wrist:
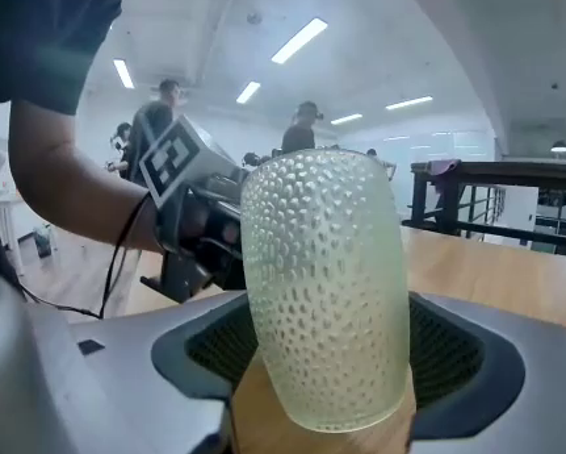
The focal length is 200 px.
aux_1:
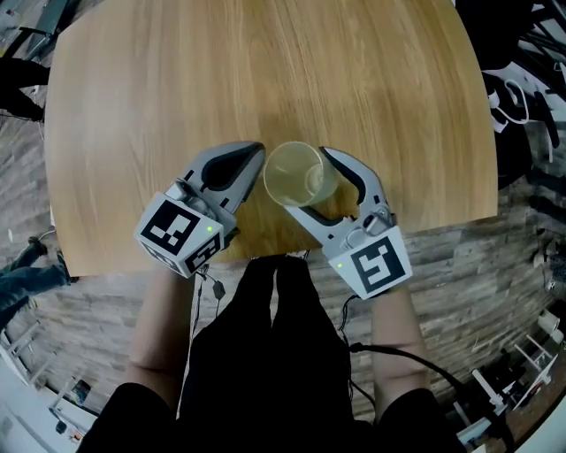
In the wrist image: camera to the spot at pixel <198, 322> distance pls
Close to 6.4 cm.
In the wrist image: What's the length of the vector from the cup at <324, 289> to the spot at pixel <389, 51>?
Roughly 455.7 cm.
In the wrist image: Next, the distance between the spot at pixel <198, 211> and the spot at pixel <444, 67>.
approx 506.3 cm
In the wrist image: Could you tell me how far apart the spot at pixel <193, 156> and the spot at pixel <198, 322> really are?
It comes to 12.8 cm.
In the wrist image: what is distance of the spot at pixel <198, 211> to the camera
Roughly 15.5 cm.
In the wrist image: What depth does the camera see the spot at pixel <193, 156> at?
Approximately 14.9 cm.
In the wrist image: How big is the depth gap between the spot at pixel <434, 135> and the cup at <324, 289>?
I'd say 370.6 cm.
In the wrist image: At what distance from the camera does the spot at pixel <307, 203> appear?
The depth is 6.7 cm.
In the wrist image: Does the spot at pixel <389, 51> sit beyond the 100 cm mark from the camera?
yes
